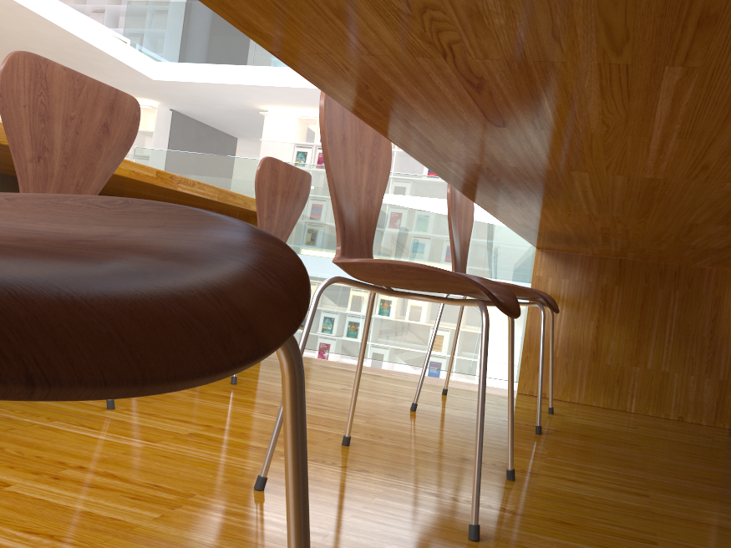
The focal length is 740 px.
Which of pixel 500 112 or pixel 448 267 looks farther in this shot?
pixel 448 267

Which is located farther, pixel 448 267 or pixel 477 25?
pixel 448 267

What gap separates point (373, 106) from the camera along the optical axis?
80cm

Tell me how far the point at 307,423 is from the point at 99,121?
824 mm

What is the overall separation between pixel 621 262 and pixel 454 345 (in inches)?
28.7

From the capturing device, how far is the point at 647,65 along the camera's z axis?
0.55 m

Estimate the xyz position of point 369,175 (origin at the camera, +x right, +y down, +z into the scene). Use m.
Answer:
(0.01, -0.20, 1.49)

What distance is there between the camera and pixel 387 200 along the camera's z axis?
301 centimetres

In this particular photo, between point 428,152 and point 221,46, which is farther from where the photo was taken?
point 221,46

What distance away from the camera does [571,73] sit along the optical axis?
59 cm

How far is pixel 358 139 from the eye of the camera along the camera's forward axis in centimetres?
144

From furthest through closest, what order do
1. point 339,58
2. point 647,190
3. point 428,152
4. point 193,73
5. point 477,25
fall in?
point 193,73
point 647,190
point 428,152
point 339,58
point 477,25

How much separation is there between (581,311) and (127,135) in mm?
1780

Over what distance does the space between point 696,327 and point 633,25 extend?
2.39m

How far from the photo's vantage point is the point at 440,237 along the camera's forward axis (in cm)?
295

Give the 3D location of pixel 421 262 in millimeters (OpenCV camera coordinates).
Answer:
(225, -45, 2970)

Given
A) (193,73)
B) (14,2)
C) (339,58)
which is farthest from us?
(193,73)

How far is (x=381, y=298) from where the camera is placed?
9.86 feet

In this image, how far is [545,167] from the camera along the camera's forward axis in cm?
104

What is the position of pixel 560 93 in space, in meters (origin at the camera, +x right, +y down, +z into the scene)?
(0.17, -0.16, 0.66)

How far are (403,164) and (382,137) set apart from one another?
9.98 meters

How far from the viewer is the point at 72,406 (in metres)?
1.66

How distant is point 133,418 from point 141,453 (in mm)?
275
